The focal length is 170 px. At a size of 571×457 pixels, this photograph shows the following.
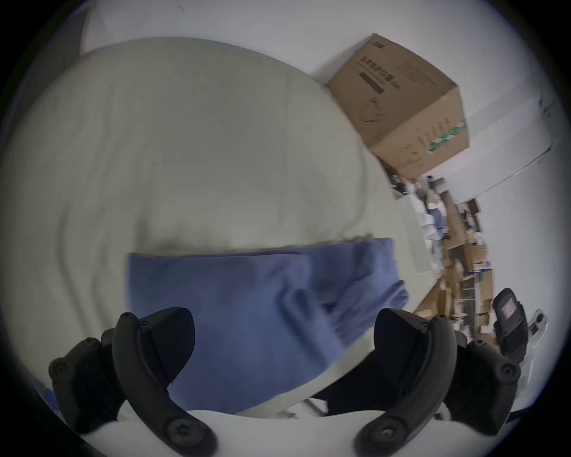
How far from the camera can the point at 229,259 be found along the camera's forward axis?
6.60 inches

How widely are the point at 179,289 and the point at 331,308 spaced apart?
0.191 m

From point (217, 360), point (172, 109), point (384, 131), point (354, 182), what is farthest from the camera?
point (384, 131)

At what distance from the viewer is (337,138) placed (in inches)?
17.55

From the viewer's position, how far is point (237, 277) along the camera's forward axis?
163 mm

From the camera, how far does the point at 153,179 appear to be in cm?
15.5

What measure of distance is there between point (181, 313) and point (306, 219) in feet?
0.708

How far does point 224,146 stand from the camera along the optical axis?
224mm

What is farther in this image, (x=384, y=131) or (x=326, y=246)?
(x=384, y=131)

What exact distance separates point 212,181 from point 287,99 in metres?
0.379

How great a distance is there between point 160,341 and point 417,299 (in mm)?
628

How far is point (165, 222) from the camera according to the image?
15.2 centimetres

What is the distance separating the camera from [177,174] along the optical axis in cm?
17.4

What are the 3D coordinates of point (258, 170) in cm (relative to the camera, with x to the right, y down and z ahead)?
(-4.1, -8.8, 24.2)

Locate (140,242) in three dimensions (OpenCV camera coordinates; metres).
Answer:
(-0.150, 0.013, 0.131)

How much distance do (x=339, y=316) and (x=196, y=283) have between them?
0.191m

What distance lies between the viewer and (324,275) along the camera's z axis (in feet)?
0.758

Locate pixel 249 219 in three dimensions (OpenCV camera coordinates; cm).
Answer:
(-4.6, -1.2, 20.8)

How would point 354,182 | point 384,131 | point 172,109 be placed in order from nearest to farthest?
point 172,109 → point 354,182 → point 384,131

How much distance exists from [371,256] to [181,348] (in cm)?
28.6

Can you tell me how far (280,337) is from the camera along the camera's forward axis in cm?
16.5

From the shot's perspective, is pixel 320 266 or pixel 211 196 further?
pixel 320 266

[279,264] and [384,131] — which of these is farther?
[384,131]
